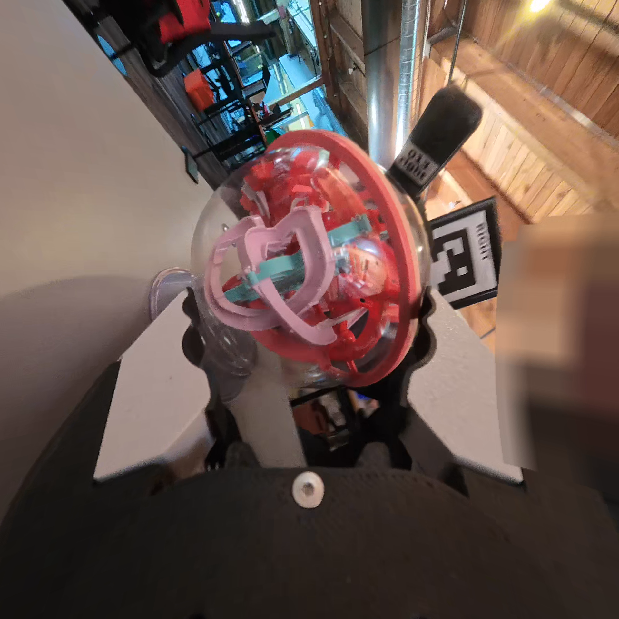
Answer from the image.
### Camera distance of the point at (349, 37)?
478.9 cm

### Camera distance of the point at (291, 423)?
30.1 cm

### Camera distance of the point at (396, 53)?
347.5 cm

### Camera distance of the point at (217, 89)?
490.2 cm

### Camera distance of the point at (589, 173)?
219.7 cm

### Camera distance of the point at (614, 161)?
217.5 cm

